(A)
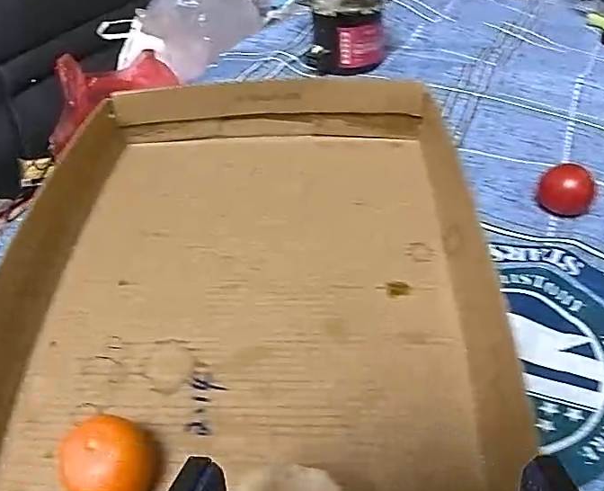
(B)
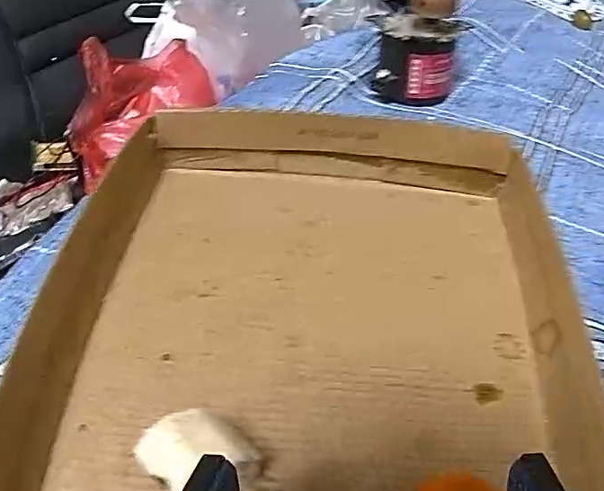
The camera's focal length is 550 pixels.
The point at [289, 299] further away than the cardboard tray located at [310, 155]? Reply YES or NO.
NO
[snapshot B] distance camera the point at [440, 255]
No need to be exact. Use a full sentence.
The estimated depth of the point at [440, 255] from the camera is 10 inches.
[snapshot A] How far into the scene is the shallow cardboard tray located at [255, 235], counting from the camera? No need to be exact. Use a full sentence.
From the lens, the shallow cardboard tray located at [255, 235] is about 11 inches away.
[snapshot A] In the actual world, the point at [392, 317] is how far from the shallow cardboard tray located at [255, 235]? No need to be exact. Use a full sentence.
The point at [392, 317] and the shallow cardboard tray located at [255, 235] sit about 3 inches from each other.
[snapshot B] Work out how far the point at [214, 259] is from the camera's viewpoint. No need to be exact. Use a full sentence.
Looking through the camera, the point at [214, 259] is about 10 inches away.
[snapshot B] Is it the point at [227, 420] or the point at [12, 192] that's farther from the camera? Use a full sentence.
Of the pair the point at [227, 420] and the point at [12, 192], the one farther out is the point at [12, 192].
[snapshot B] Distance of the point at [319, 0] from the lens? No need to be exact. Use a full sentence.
The distance between the lens and the point at [319, 0] is 40 inches.
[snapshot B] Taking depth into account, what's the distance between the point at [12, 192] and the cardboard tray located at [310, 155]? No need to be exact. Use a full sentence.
The estimated distance from the cardboard tray located at [310, 155] to the point at [12, 192] is 29 inches.
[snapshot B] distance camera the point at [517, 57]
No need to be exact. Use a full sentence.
From the lens, the point at [517, 57] is about 17 inches away.
